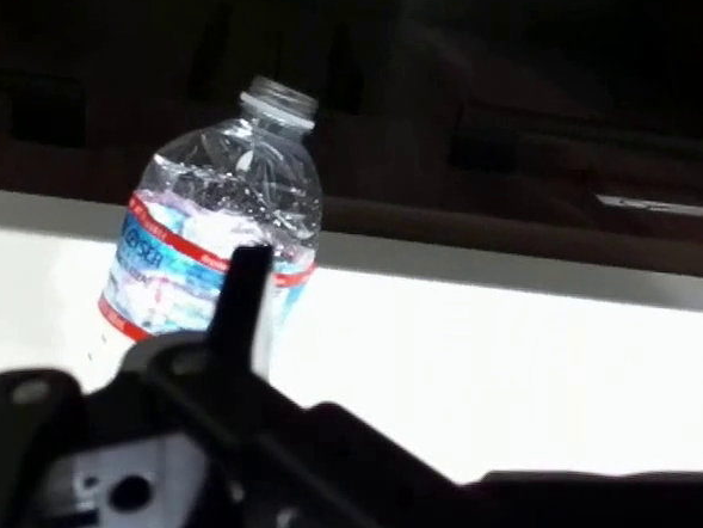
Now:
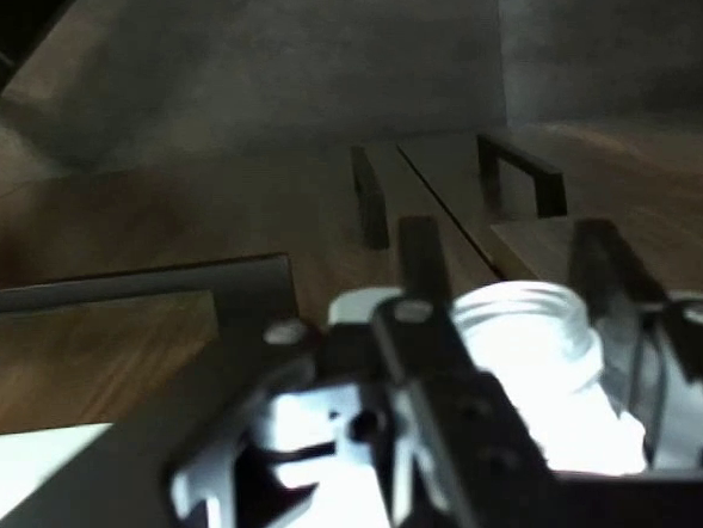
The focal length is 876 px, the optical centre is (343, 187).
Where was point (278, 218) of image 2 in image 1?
[133, 49]
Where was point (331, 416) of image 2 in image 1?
moved
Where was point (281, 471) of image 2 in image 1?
moved
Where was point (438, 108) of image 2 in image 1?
out of view
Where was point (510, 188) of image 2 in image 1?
[340, 78]
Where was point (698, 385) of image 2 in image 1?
on the gripper
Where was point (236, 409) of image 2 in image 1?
on the gripper
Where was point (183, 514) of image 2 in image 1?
on the gripper
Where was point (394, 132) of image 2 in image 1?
out of view
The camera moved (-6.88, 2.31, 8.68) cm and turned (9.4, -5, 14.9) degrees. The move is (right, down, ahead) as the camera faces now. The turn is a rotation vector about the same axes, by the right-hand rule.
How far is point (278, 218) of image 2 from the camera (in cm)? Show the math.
Same point in image 1: (133, 49)
Lens distortion: small
Corrected for the turn = (133, 49) rotated by (-9.4, 5, -14.9) degrees = (204, 241)
Disparity in x = 204 - 278 = -74 px
Pixels from centre = 204 - 343 = -139 px
Depth = (focal length · move right - pixels from centre · move ahead) / disparity = (876 · (-6.88) - (-139) · 8.68) / (-74) = (-6026.88 - (-1206.52)) / (-74) = -4820.36 / (-74) = 65.1 cm
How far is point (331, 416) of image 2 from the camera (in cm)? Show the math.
Same point in image 1: it moved, so can't triangulate
Depth ≈ 11.8 cm
